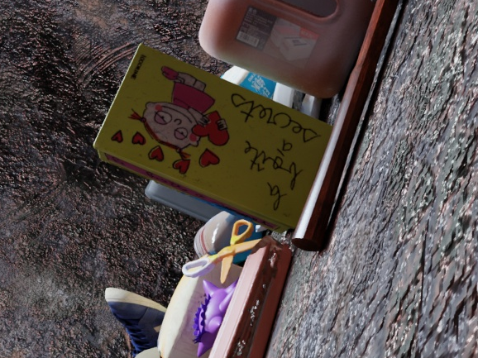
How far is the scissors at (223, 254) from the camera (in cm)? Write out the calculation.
Edges: (186, 276), (251, 221)
Actual size across the view ≈ 10.4 cm
Size in the image = √((251 - 186)² + (276 - 221)²) = 85 px
Focal length ≈ 760 px
Distance from the camera = focal length × actual size / size in the image = 760 × 10.4 / 85 = 93.0 cm
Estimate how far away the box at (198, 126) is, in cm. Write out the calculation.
Edges: (113, 98), (313, 183)
Actual size across the view ≈ 22.8 cm
Size in the image = √((313 - 113)² + (183 - 98)²) = 217 px
Distance from the camera = focal length × actual size / size in the image = 760 × 22.8 / 217 = 79.9 cm
